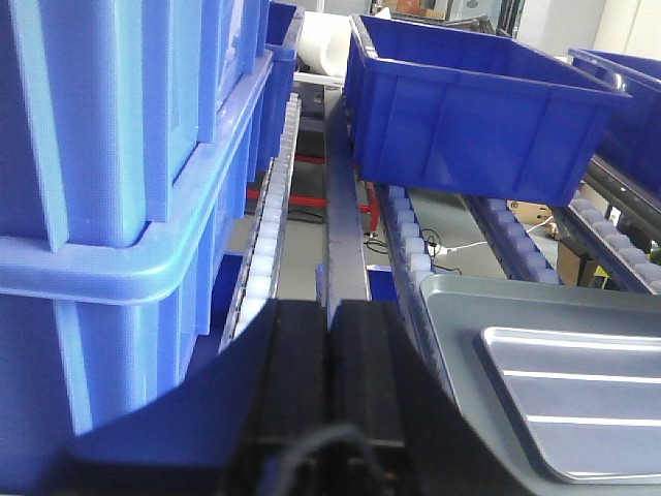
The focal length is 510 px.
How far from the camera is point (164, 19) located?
21.5 cm

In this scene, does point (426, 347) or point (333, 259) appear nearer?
point (426, 347)

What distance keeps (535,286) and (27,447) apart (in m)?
0.440

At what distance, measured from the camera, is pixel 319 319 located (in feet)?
0.351

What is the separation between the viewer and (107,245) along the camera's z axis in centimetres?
21.1

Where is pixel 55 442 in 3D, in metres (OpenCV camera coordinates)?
(-0.133, 0.110, 0.263)

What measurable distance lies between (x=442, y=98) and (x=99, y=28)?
52.9cm

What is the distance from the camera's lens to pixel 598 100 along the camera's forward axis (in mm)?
638

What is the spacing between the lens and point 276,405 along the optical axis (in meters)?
0.079

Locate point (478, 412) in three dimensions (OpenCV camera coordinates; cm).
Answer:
(10.9, 12.7, 35.0)

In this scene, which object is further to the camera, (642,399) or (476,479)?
(642,399)

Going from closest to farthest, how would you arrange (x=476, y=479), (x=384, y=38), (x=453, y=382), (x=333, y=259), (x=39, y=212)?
1. (x=476, y=479)
2. (x=39, y=212)
3. (x=453, y=382)
4. (x=333, y=259)
5. (x=384, y=38)

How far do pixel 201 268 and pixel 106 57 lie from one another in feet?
0.709

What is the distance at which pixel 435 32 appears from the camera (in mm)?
1036

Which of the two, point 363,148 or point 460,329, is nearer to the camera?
point 460,329

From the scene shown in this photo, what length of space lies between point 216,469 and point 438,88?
633mm

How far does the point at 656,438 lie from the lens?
0.363 m

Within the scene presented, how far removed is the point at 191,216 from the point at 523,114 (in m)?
0.532

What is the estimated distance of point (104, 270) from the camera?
198mm

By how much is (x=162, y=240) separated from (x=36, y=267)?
49mm

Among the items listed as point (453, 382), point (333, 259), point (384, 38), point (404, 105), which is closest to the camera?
point (453, 382)

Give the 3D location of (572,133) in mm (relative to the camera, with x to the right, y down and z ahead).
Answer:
(330, -120, 668)

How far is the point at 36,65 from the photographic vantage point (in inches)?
6.82
